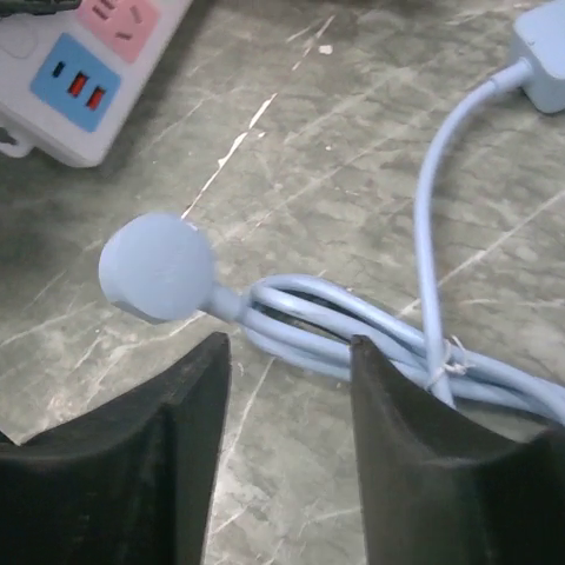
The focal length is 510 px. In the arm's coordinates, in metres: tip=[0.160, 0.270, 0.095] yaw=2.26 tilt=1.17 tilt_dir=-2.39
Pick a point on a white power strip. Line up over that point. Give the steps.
White power strip: pixel (51, 73)
Going straight down, the gripper lands at: (323, 374)
Gap right in the image: about -0.120 m
Gap up in the image: about 0.135 m
Image right, in the arm's axes = (cos(yaw), sin(yaw)) = (cos(2.26), sin(2.26)) = (-0.636, 0.772)
Image up, in the arm's axes = (-sin(yaw), cos(yaw)) = (-0.772, -0.636)
Move = gap right * image right + gap up * image up = -0.120 * (-0.636, 0.772) + 0.135 * (-0.772, -0.636) = (-0.028, -0.178) m
Goal = tip + move = (0.160, 0.270) + (-0.028, -0.178) = (0.132, 0.092) m
Distance to move = sqrt((-0.028)^2 + (-0.178)^2) = 0.180 m
Lined up before the move (within 0.02 m)? 0.180 >= 0.02, so no
